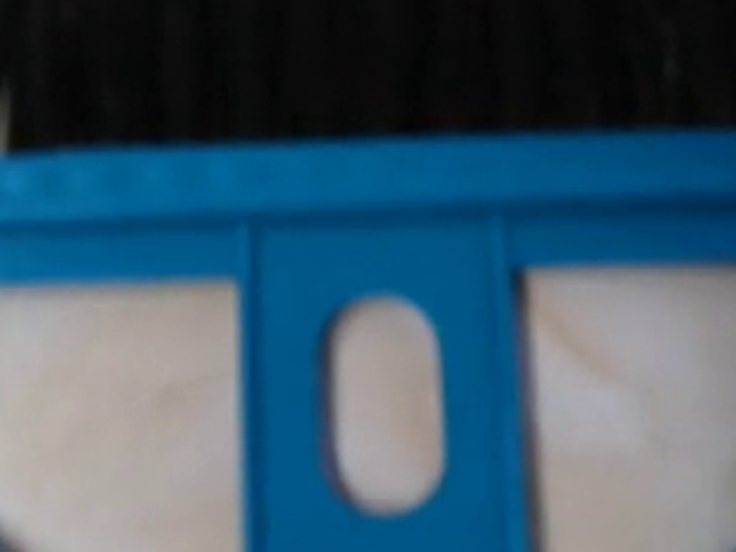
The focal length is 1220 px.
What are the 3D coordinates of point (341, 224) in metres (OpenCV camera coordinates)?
(-0.003, -0.005, 0.118)

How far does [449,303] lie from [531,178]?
14mm

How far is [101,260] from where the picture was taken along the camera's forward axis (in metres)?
0.12

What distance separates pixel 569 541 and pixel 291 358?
0.03 metres

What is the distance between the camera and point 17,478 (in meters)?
0.11

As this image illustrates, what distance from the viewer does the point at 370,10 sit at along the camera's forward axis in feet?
0.41

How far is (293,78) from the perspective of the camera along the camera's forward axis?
121 mm

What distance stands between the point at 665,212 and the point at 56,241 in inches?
2.33

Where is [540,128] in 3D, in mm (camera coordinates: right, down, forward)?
(17, -15, 120)

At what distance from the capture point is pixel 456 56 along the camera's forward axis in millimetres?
122

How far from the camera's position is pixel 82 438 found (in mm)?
115

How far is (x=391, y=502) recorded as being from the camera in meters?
0.11

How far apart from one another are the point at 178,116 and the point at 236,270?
0.02m

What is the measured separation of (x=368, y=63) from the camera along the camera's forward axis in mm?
121

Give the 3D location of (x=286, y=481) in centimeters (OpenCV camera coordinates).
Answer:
(-0.8, 1.9, 11.2)

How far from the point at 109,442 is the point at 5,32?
4.4 centimetres

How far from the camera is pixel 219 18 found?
12.4 cm
